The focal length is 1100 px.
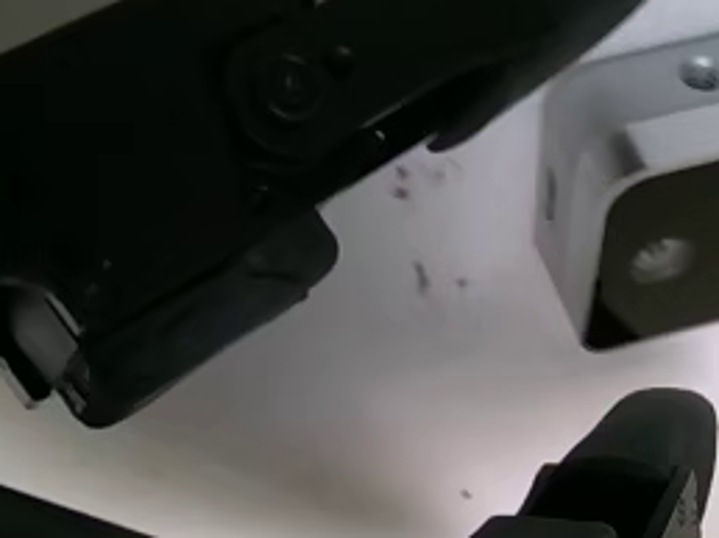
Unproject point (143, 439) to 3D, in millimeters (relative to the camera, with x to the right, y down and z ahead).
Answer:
(-38, 30, 194)

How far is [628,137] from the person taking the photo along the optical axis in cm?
14.2

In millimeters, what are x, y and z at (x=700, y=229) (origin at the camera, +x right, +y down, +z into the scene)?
(47, -5, 150)

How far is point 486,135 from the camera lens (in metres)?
0.156

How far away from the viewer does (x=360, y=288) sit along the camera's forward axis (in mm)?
177

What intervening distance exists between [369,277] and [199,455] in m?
0.054

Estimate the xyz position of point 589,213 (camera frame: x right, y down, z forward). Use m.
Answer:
(0.031, -0.007, 0.148)

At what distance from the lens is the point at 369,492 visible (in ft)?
0.761

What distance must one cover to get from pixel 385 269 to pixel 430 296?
0.013 metres

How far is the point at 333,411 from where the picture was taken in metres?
0.203

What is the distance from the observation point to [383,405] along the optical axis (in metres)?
0.207

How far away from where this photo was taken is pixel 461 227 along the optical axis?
171mm

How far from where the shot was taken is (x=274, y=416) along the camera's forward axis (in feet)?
0.658

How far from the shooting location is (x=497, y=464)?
0.235 metres
